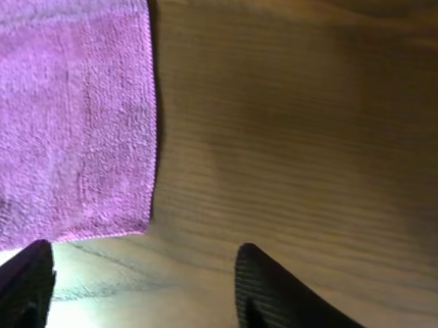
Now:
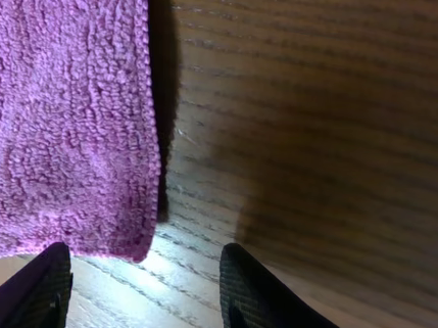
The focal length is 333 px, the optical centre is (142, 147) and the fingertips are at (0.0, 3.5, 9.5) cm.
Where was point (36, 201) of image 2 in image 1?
[89, 203]
